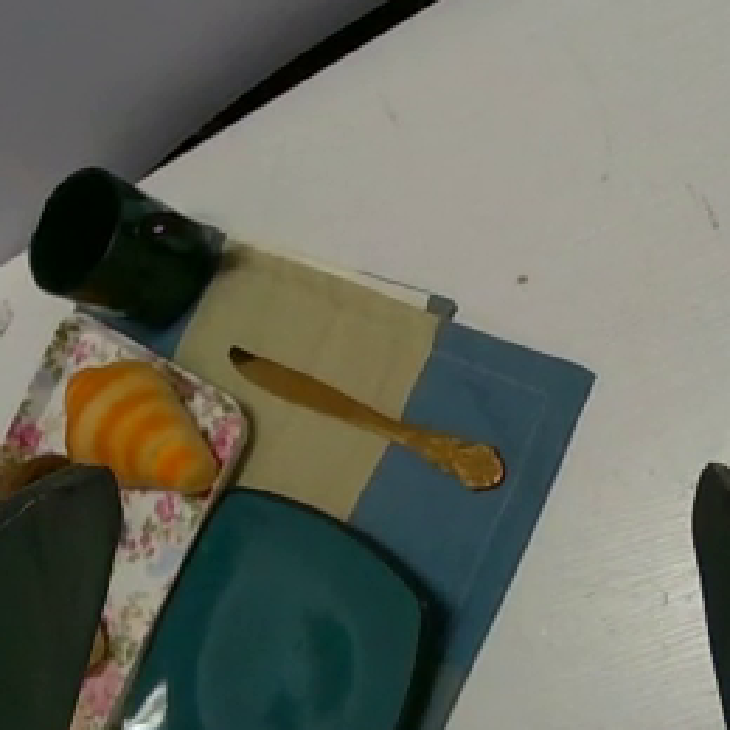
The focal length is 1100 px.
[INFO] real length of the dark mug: 5 inches.
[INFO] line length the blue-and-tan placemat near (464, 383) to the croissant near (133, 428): 9 inches.
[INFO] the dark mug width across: 3 inches.
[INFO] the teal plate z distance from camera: 24 inches.
